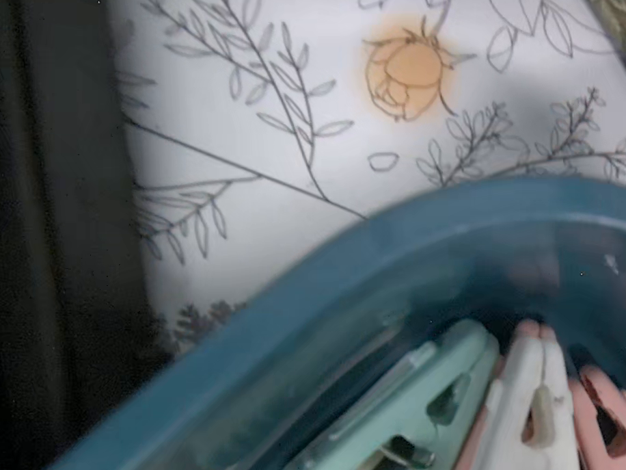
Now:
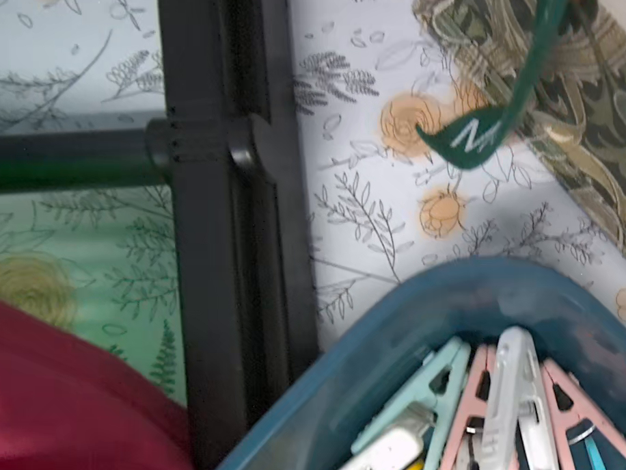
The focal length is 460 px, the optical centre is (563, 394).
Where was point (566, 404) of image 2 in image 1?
[622, 443]
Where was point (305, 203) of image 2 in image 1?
out of view
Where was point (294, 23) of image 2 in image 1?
out of view
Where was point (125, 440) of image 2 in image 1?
out of view
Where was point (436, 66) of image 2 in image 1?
out of view
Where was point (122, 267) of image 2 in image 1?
out of view
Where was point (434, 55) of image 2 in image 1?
out of view
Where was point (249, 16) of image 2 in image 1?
out of view
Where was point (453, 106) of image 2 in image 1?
out of view
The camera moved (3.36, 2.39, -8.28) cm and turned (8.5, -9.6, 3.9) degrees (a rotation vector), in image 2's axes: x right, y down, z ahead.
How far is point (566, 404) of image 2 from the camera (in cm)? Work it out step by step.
In image 1: (622, 443)
Lens distortion: small
Without the rotation = (622, 443) rotated by (-8.5, 9.6, -3.9) degrees = (712, 510)
Parallax in x = 712 − 566 = 146 px
Pixels from centre = 712 − 563 = 149 px
Depth = (focal length × move right − pixels from centre × move ahead) ÷ parallax = (460 × 3.36 − 149 × (-8.28)) ÷ 146 = (1545.6 − (-1233.72)) ÷ 146 = 2779.32 ÷ 146 = 19.0 cm
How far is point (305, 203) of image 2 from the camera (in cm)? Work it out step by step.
In image 1: out of view, so can't triangulate
Depth ≈ 20.1 cm
